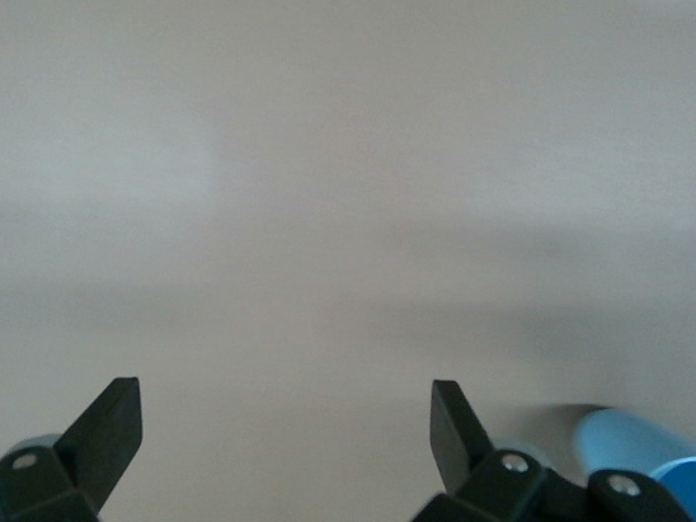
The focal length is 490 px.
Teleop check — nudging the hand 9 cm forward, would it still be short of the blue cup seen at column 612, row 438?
Yep.
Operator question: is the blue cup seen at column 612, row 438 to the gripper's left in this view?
Nope.
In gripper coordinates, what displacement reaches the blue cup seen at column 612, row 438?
Right 23.2 cm, down 11.7 cm and forward 19.2 cm.
